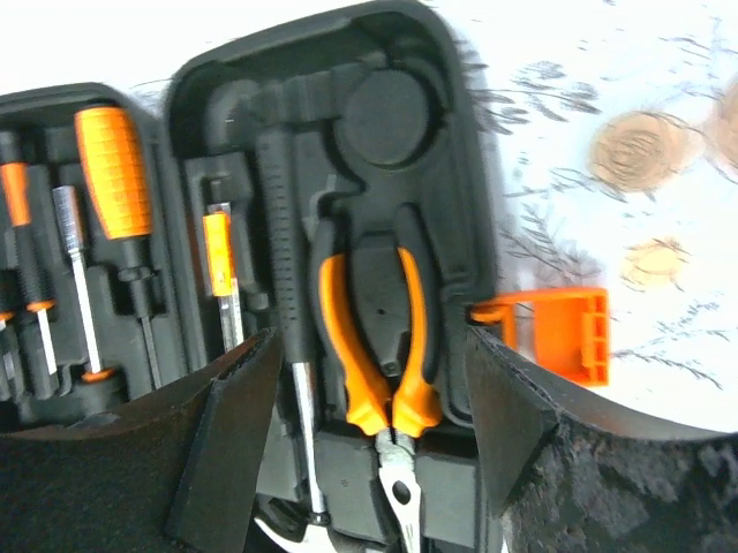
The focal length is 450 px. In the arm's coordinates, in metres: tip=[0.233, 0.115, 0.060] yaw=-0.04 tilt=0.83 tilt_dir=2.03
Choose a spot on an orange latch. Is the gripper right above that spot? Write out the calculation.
Orange latch: pixel (570, 316)
Spot straight below the gripper: (409, 316)
Offset right in the picture ~ 0.057 m
Offset up in the picture ~ 0.002 m
Picture right, in the arm's axes = (cos(yaw), sin(yaw)) = (cos(-0.04), sin(-0.04)) = (0.999, -0.040)
Picture up, in the arm's axes = (-sin(yaw), cos(yaw)) = (0.040, 0.999)
Move = offset right * picture right + offset up * picture up = 0.057 * (0.999, -0.040) + 0.002 * (0.040, 0.999) = (0.057, 0.000) m
New position = tip + move = (0.233, 0.115) + (0.057, 0.000) = (0.290, 0.115) m
Distance to move = sqrt(0.057**2 + 0.000**2) = 0.057 m
Lined up (within 0.02 m)? 0.057 >= 0.02, so no
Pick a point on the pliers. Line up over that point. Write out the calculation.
Pliers: pixel (416, 406)
Spot straight below the gripper: (409, 316)
Offset right in the picture ~ 0.005 m
Offset up in the picture ~ -0.035 m
Picture right, in the arm's axes = (cos(yaw), sin(yaw)) = (cos(-0.04), sin(-0.04)) = (0.999, -0.040)
Picture up, in the arm's axes = (-sin(yaw), cos(yaw)) = (0.040, 0.999)
Move = offset right * picture right + offset up * picture up = 0.005 * (0.999, -0.040) + (-0.035) * (0.040, 0.999) = (0.004, -0.035) m
New position = tip + move = (0.233, 0.115) + (0.004, -0.035) = (0.237, 0.080) m
Distance to move = sqrt(0.004**2 + (-0.035)**2) = 0.035 m
Already lined up (within 0.02 m)? 0.035 >= 0.02, so no
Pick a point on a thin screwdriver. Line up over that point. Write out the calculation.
Thin screwdriver: pixel (111, 154)
Spot straight below the gripper: (409, 316)
Offset right in the picture ~ -0.147 m
Offset up in the picture ~ 0.068 m
Picture right, in the arm's axes = (cos(yaw), sin(yaw)) = (cos(-0.04), sin(-0.04)) = (0.999, -0.040)
Picture up, in the arm's axes = (-sin(yaw), cos(yaw)) = (0.040, 0.999)
Move = offset right * picture right + offset up * picture up = -0.147 * (0.999, -0.040) + 0.068 * (0.040, 0.999) = (-0.144, 0.074) m
New position = tip + move = (0.233, 0.115) + (-0.144, 0.074) = (0.089, 0.189) m
Distance to move = sqrt((-0.144)**2 + 0.074**2) = 0.162 m
Already lined up (within 0.02 m)? 0.162 >= 0.02, so no
